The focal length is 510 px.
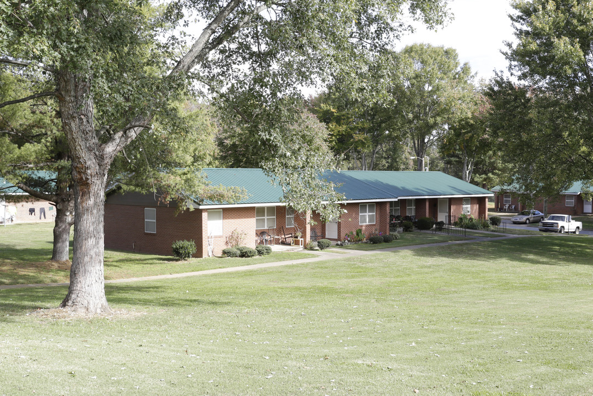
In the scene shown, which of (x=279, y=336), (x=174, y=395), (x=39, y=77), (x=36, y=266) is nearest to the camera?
(x=174, y=395)

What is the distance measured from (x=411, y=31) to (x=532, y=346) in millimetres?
9129

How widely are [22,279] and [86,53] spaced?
12.8 m

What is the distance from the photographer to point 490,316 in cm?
1244

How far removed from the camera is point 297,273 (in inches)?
883

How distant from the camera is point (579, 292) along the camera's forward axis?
56.9ft

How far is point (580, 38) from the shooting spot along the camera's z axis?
2917 centimetres

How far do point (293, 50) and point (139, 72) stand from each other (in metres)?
3.99

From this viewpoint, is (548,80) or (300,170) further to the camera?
(548,80)

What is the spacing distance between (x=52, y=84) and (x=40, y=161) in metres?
3.81

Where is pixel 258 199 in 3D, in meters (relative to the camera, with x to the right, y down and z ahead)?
(-2.15, 0.11, 29.25)

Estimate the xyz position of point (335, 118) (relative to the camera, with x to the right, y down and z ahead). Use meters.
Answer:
(4.44, -9.10, 58.75)

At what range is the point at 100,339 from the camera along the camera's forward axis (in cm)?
918

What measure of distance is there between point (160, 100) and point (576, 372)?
31.9 ft

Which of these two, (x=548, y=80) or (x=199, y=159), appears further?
(x=548, y=80)

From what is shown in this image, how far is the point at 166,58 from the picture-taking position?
1570cm

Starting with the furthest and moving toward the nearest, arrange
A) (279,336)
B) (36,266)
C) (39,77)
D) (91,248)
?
(36,266), (39,77), (91,248), (279,336)

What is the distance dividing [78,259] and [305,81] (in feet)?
23.9

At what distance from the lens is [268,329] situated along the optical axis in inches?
423

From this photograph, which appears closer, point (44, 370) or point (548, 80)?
point (44, 370)

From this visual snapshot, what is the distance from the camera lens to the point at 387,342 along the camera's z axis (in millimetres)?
9500

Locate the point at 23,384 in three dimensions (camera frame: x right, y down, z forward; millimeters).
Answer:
(-3330, 2266, 6242)

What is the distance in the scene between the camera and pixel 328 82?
13.8 metres
